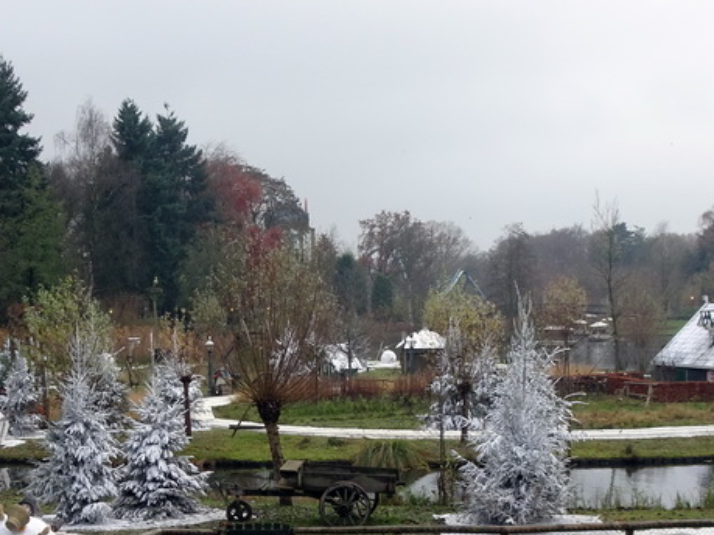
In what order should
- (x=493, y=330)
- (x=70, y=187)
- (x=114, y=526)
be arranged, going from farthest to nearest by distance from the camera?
(x=70, y=187) > (x=493, y=330) > (x=114, y=526)

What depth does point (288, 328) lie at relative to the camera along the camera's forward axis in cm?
2296

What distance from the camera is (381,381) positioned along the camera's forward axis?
47.4 metres

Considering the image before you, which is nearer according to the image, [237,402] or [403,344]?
[237,402]

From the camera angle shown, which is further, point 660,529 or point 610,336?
point 610,336

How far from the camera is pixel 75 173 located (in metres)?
71.5

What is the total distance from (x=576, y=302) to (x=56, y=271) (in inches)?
1190

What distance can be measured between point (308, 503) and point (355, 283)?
58.8m

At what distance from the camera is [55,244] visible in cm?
5666

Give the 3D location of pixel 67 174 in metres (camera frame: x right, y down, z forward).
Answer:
(-18.93, -5.99, 72.05)

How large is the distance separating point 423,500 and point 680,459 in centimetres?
1242

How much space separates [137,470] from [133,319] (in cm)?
3889

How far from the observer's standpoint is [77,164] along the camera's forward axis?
72.5 m

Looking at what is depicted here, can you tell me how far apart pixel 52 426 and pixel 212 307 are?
2489cm

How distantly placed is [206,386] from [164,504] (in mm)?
31606

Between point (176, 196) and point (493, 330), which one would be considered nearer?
point (493, 330)

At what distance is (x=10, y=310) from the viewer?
51692 millimetres

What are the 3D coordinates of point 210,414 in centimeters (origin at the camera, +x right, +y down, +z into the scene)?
(-547, 550, 4057)

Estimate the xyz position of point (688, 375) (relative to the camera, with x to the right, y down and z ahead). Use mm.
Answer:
(16302, 5393, 54708)

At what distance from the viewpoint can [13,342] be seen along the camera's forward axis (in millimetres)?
37684

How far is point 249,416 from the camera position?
37.9m

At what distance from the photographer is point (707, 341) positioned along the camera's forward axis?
54.8m

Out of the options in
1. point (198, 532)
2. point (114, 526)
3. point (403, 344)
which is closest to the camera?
point (198, 532)
